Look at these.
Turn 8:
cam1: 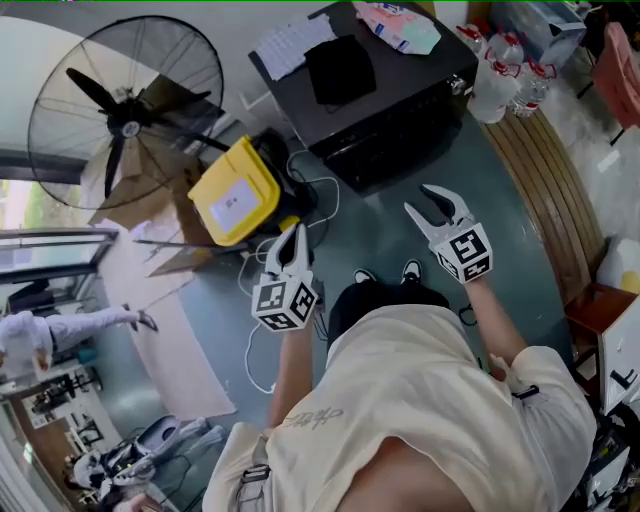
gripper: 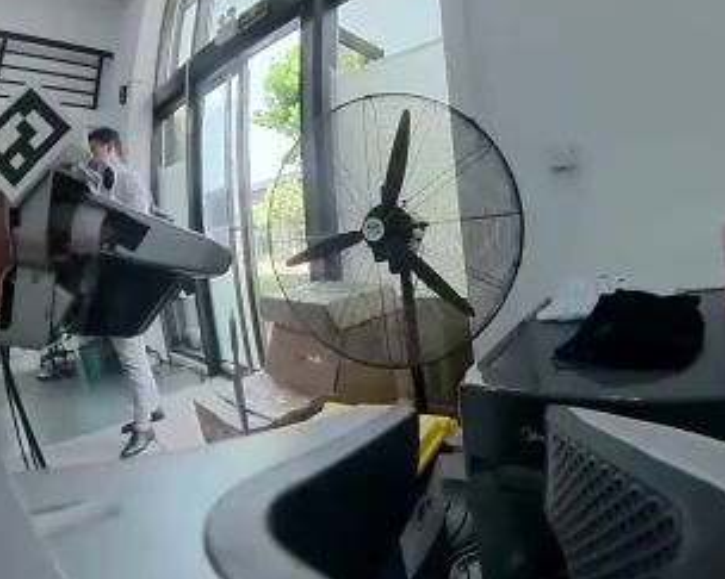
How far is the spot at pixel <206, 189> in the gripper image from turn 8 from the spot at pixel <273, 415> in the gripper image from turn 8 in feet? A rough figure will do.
7 feet.
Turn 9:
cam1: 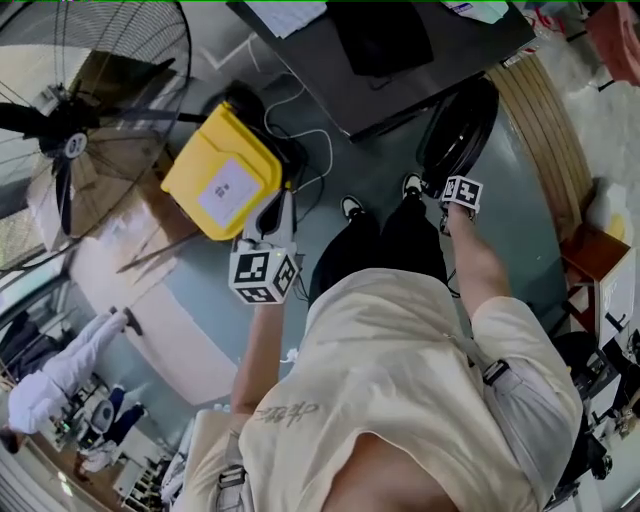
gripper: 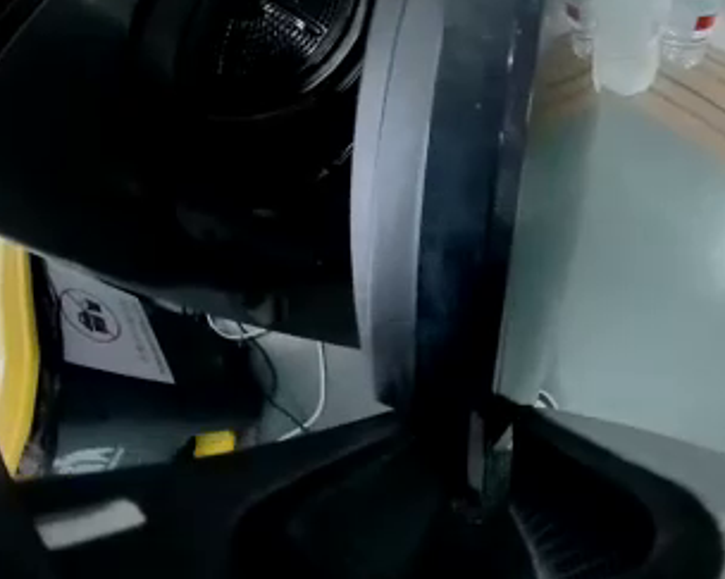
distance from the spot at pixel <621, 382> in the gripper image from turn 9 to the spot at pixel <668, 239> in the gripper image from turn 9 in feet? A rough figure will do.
1 foot.
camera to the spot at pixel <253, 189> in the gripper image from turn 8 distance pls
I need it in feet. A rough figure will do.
8 feet.
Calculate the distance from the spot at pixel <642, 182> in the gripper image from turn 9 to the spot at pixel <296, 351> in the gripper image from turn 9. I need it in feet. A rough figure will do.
3 feet.
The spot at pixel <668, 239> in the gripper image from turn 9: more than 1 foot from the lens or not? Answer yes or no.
Yes.
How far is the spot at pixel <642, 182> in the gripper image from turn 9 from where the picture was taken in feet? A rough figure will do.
2 feet.
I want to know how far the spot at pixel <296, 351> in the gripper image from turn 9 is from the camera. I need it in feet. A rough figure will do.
3 feet.
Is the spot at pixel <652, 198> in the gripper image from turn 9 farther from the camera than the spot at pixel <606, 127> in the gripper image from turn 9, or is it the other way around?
The spot at pixel <606, 127> in the gripper image from turn 9.
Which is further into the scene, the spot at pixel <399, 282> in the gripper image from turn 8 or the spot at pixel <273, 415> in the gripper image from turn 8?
The spot at pixel <273, 415> in the gripper image from turn 8.
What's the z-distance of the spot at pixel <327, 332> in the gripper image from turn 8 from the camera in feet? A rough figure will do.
4 feet.
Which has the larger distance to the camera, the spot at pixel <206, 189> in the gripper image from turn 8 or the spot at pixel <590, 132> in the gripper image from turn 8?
The spot at pixel <206, 189> in the gripper image from turn 8.
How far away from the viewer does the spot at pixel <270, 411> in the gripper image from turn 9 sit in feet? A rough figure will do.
3 feet.
